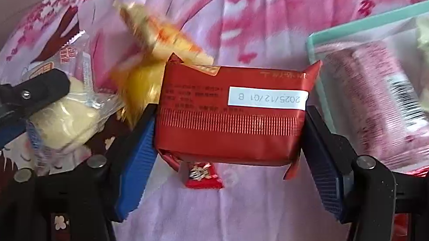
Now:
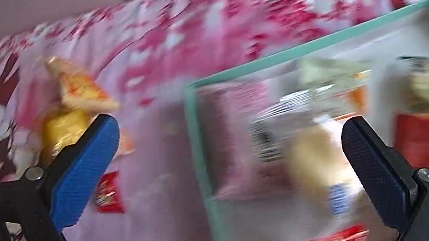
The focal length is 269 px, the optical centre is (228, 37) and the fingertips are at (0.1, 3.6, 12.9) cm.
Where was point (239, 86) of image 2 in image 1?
[367, 44]
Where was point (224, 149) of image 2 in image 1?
[368, 114]
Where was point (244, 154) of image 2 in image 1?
[391, 118]
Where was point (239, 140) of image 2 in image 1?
[383, 103]
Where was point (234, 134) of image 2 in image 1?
[377, 97]
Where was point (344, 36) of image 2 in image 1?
out of view
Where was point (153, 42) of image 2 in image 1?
out of view
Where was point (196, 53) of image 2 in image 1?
[301, 7]
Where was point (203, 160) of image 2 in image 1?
[335, 125]
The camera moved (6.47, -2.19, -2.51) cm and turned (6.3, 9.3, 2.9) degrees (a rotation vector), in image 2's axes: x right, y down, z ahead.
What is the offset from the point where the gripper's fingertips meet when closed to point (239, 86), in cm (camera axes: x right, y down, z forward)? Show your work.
In image 1: (367, 44)
Lens distortion: too large to triangulate
Depth by eye ≈ 22.1 cm
Right of the camera = (x − centre x) × depth / focal length = (239 − 228) × 22.1 / 269 = 0.9 cm
Down from the camera = (y − centre y) × depth / focal length = (86 − 37) × 22.1 / 269 = 4.0 cm
Offset = (right, down, depth) − fingertips = (0.9, 4.0, 22.1) − (0.1, 3.6, 12.9) = (0.8, 0.4, 9.2) cm
Would the fingertips close on that exact spot? no
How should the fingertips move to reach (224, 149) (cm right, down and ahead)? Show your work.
In image 1: (368, 114)
Lens distortion: too large to triangulate
Depth by eye ≈ 18.2 cm
Right of the camera ≈ -0.3 cm
Down from the camera ≈ 8.1 cm
Offset = (right, down, depth) − fingertips = (-0.3, 8.1, 18.2) − (0.1, 3.6, 12.9) = (-0.4, 4.5, 5.3) cm
Would the fingertips close on that exact spot? no
